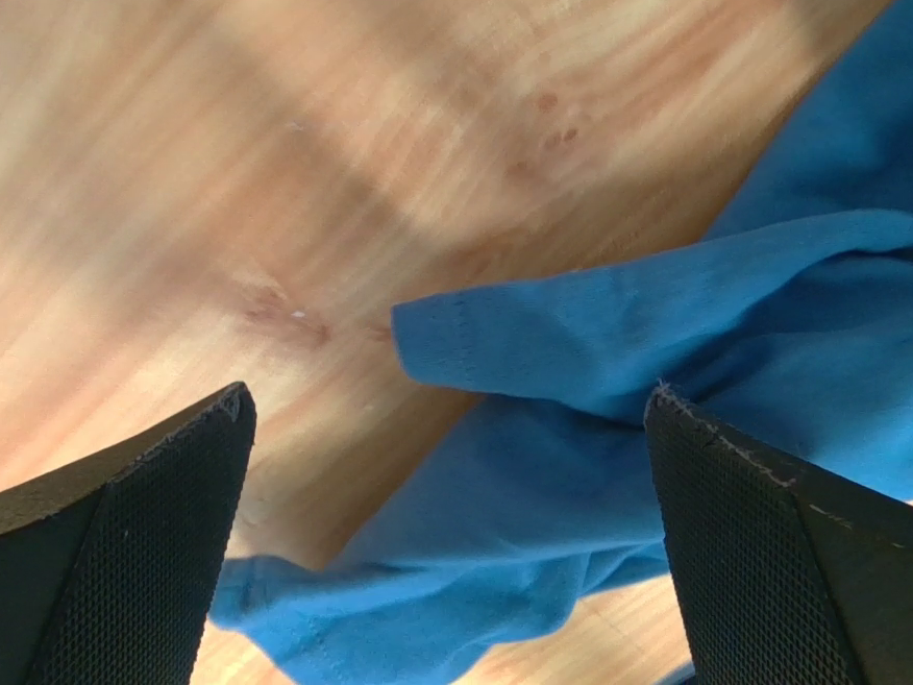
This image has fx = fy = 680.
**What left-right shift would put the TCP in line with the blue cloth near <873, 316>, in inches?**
4.2 in to the right.

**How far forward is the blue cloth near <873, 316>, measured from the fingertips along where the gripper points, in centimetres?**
2.8 cm.

